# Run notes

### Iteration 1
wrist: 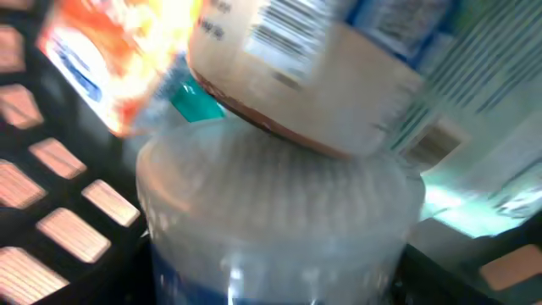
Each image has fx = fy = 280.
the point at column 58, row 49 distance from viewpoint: 4.1 inches
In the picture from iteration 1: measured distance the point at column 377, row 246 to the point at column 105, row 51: 4.3 inches

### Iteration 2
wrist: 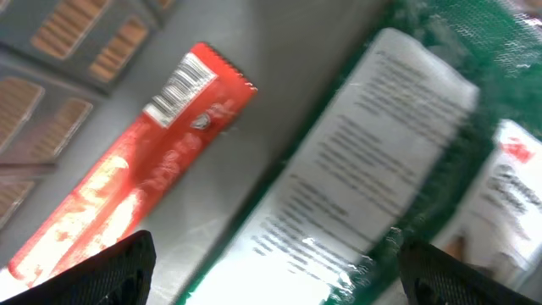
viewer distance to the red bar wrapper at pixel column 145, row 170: 4.6 inches
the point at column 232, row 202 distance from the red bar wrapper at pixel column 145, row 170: 1.6 inches
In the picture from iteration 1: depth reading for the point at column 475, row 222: 4.8 inches
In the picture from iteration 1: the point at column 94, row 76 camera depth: 4.0 inches
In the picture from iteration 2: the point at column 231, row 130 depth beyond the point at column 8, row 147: 1.7 inches
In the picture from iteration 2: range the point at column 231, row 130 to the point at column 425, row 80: 3.5 inches
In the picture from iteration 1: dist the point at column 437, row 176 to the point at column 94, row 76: 5.5 inches
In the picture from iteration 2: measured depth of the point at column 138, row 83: 4.6 inches
